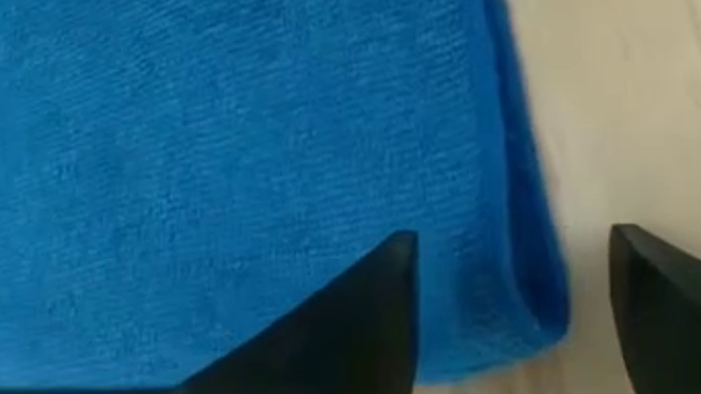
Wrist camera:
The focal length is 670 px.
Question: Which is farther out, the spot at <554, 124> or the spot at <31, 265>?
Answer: the spot at <31, 265>

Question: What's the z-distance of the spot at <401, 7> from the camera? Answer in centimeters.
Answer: around 13.0cm

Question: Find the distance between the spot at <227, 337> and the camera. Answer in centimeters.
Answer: around 14.8cm

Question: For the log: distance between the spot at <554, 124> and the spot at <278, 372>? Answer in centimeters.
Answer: around 7.7cm

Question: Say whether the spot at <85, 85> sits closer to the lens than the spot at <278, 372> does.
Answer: nope

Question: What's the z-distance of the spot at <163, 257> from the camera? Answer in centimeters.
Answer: around 15.8cm

